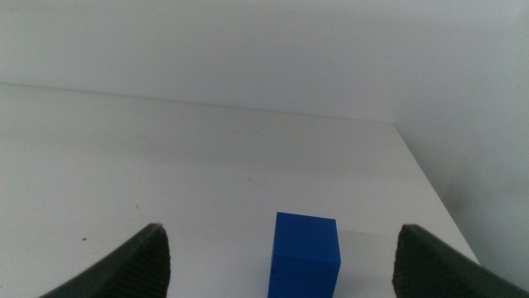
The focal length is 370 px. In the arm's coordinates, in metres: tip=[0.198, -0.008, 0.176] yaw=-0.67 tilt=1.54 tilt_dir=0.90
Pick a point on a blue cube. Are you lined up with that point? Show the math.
Blue cube: pixel (306, 253)
Going straight down, the gripper lands: below the image
Gap right in the image ≈ 0.030 m
Gap up in the image ≈ 0.120 m
Image right, in the arm's axes = (cos(yaw), sin(yaw)) = (cos(-0.67), sin(-0.67)) = (0.784, -0.621)
Image up, in the arm's axes = (-sin(yaw), cos(yaw)) = (0.621, 0.784)
Move = gap right × image right + gap up × image up = 0.030 × (0.784, -0.621) + 0.120 × (0.621, 0.784) = (0.098, 0.075) m
New position = tip + move = (0.198, -0.008) + (0.098, 0.075) = (0.296, 0.067) m
Distance to move = √(0.098² + 0.075²) = 0.123 m
Lined up (within 0.02 m)? 0.123 ≥ 0.02, so no
